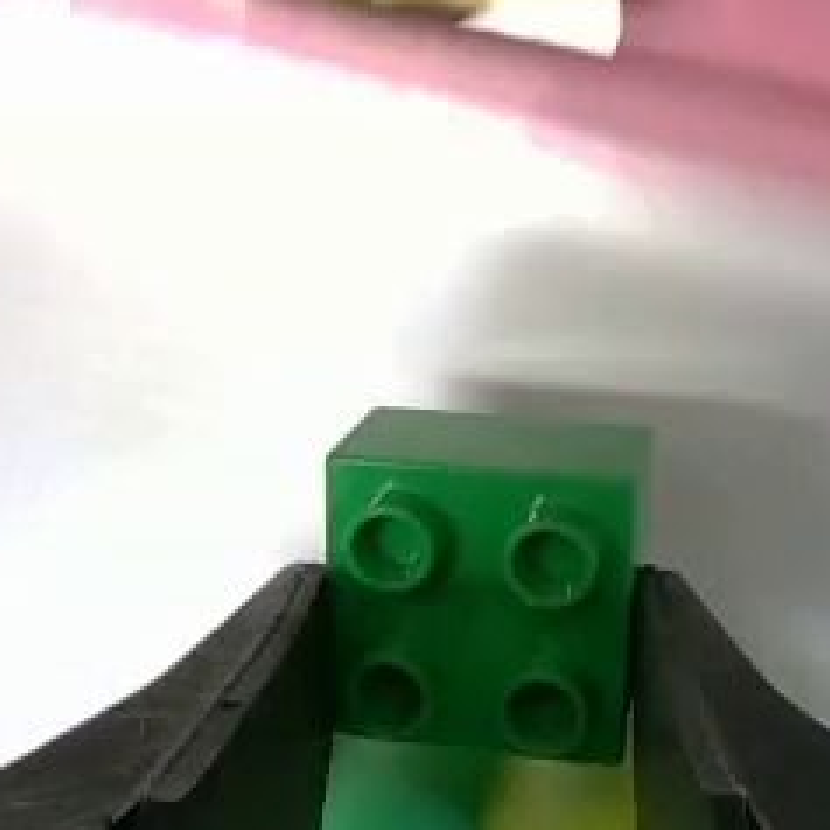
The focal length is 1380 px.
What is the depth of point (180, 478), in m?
0.19
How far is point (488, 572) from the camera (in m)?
0.14
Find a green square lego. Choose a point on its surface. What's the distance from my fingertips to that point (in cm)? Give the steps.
Where the fingertips would meet: at (481, 604), depth ≈ 14.9 cm
Green square lego: at (478, 527), depth ≈ 13.7 cm
Forward = object depth - fingertip depth = 13.7 - 14.9 = -1.2 cm
Right of the fingertips ≈ 0.0 cm
Down from the fingertips ≈ -0.9 cm
Total distance = sqrt(forward^2 + right^2 + down^2) = sqrt((-1.2)^2 + 0.0^2 + (-0.9)^2) = 1.5 cm
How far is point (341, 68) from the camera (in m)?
0.17
